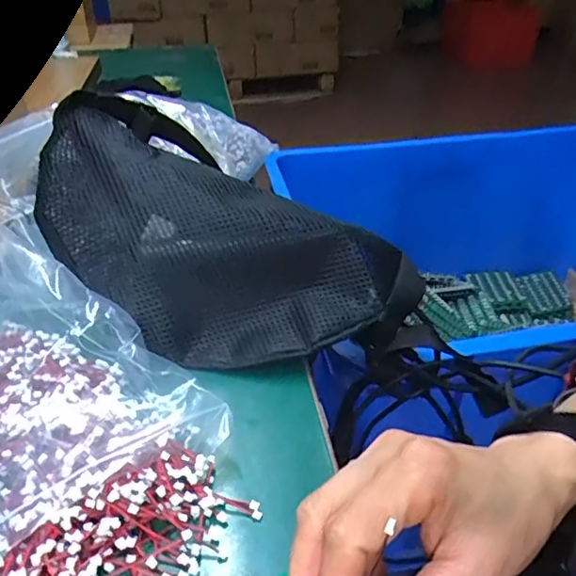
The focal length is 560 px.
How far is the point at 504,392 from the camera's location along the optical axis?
16.52 inches

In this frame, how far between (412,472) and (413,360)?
0.757ft

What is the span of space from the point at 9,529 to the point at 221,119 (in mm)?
442

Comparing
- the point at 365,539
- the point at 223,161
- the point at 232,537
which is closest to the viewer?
the point at 365,539

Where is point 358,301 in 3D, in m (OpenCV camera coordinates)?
(0.049, 0.010, 0.388)

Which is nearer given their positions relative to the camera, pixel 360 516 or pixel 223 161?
pixel 360 516

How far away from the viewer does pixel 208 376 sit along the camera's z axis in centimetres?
37.7

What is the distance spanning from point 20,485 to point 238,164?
0.390 m

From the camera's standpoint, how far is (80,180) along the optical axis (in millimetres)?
422

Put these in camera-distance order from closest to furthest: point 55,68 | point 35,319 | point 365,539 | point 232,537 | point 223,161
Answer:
point 365,539, point 232,537, point 35,319, point 223,161, point 55,68

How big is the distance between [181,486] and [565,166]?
2.943 feet

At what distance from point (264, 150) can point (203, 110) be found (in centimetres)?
8.8

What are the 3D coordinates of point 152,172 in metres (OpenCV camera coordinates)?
(-0.104, -0.089, 0.430)

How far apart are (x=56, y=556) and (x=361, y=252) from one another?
0.259 meters

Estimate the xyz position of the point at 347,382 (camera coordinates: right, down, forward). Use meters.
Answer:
(0.052, 0.082, 0.486)

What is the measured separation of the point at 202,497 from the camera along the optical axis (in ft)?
0.967

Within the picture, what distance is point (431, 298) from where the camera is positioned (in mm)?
906

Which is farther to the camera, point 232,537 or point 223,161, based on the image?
point 223,161

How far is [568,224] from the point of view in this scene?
1.102 m

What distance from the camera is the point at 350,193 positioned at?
0.909 meters

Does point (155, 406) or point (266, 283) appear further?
point (266, 283)

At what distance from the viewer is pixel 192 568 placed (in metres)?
0.273

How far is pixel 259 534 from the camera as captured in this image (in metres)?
0.290
